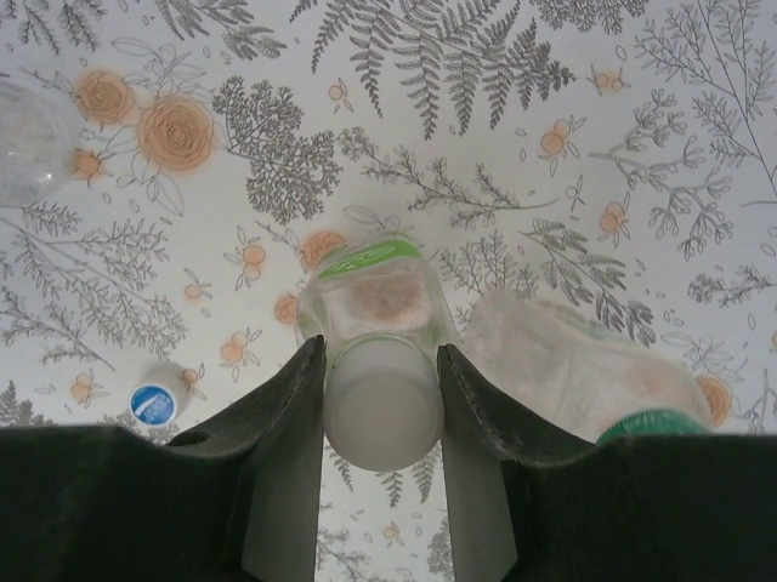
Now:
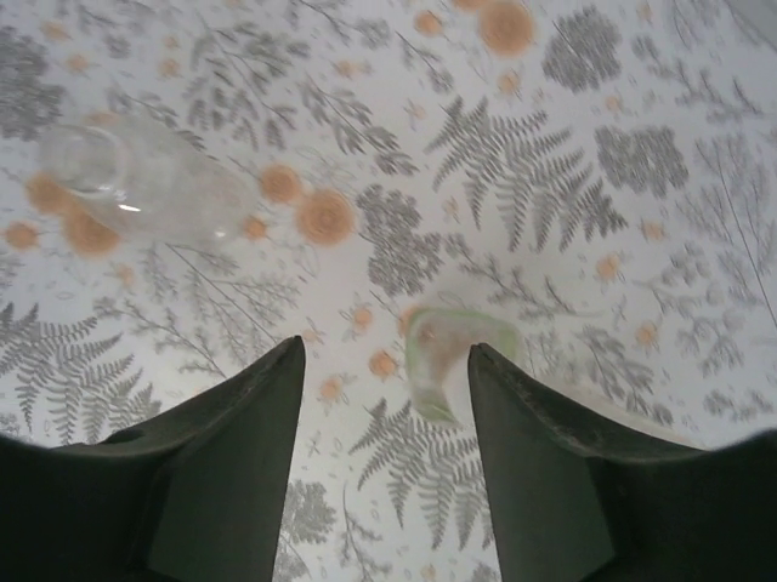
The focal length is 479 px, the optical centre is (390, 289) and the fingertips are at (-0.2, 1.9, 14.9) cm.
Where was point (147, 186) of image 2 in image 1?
out of view
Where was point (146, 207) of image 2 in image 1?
out of view
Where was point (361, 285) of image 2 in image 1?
[243, 216]
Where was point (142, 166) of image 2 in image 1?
out of view
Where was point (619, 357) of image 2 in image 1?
[582, 252]
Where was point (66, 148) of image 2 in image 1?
out of view
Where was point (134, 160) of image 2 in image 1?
out of view
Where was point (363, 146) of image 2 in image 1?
[204, 24]
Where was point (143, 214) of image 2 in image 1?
out of view
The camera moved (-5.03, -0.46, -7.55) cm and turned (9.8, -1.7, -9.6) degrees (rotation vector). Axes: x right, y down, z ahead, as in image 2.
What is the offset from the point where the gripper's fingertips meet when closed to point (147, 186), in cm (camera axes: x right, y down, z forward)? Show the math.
In image 1: out of view, so can't triangulate
Depth by eye ≈ 22.6 cm
Right of the camera = (x − centre x) × depth ÷ focal length = (147 − 390) × 22.6 ÷ 479 = -11.5 cm
Down from the camera = (y − centre y) × depth ÷ focal length = (186 − 289) × 22.6 ÷ 479 = -4.9 cm
Offset = (right, down, depth) − fingertips = (-11.5, -4.9, 22.6) − (-0.2, 1.9, 14.9) = (-11.3, -6.8, 7.7) cm
Would the fingertips close on that exact spot? no
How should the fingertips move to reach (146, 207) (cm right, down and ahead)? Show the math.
In image 1: out of view, so can't triangulate
Depth by eye ≈ 23.6 cm
Right of the camera ≈ -12.2 cm
Down from the camera ≈ -4.0 cm
Offset = (right, down, depth) − fingertips = (-12.2, -4.0, 23.6) − (-0.2, 1.9, 14.9) = (-12.0, -5.9, 8.7) cm
Would the fingertips close on that exact spot? no
